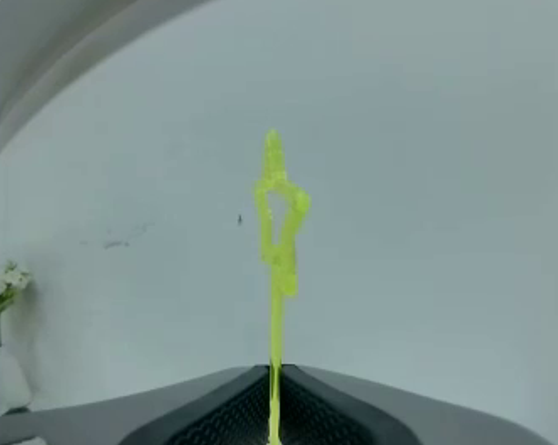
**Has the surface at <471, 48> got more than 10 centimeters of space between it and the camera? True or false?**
true

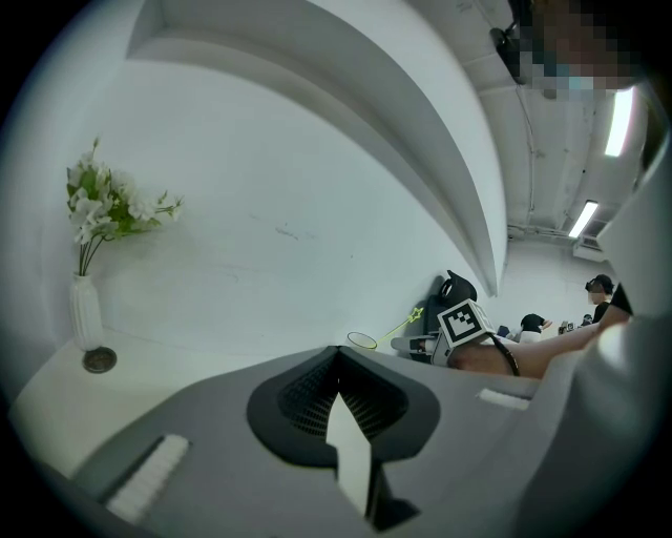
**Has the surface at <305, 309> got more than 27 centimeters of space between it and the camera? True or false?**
true

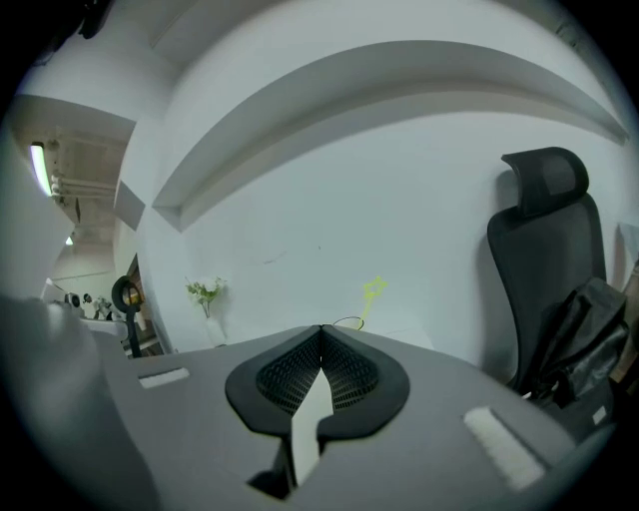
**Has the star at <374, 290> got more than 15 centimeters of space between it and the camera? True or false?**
true

